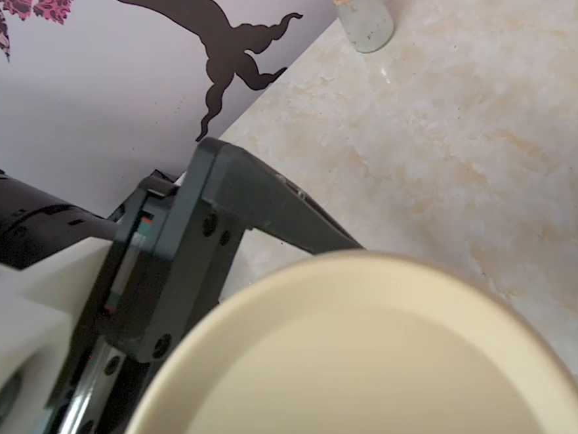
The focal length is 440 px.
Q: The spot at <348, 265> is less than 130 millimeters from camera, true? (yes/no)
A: Yes.
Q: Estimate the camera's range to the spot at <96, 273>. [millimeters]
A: Approx. 160 millimeters.
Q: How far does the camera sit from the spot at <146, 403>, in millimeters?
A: Approx. 79 millimeters.
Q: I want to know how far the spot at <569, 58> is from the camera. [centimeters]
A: Approx. 40.0 centimeters.
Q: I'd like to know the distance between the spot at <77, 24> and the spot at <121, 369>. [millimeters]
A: Approx. 544 millimeters.
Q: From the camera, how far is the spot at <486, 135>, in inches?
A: Approx. 16.6 inches.
